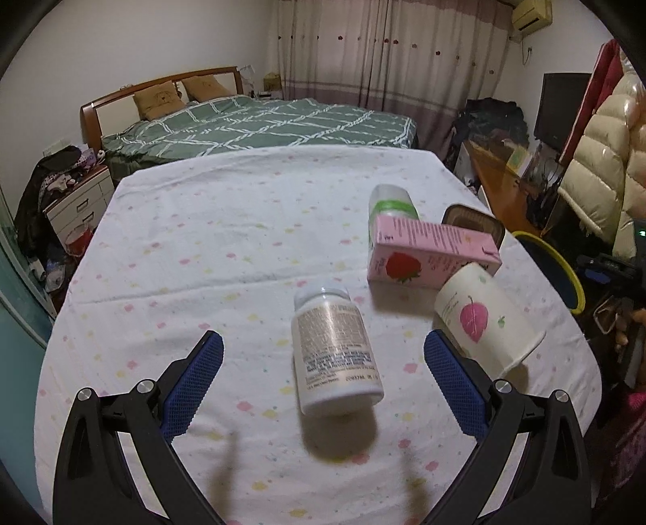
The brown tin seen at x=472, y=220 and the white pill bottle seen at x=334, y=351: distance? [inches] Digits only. 7.8
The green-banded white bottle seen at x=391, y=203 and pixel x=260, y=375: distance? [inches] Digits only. 7.8
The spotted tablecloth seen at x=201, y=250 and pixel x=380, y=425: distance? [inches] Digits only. 9.1
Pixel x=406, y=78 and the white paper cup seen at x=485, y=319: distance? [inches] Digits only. 123.7
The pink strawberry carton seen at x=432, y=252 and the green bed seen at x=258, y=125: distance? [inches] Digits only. 60.4
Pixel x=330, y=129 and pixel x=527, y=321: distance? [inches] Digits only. 56.1
